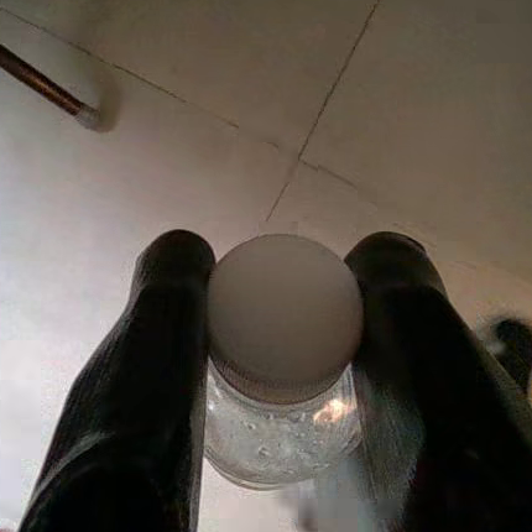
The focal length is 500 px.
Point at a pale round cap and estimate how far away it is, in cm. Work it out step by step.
Location: (283, 296)
Edge pixels: (284, 235), (284, 402)
Apparent span = 402 - 235 = 167 px
Real span ~ 2.9 cm
Distance = focal length * real span / apparent span = 500 * 2.9 / 167 = 8.7 cm
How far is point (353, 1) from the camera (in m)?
0.641
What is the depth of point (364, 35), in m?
0.642
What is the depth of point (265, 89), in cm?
64.2
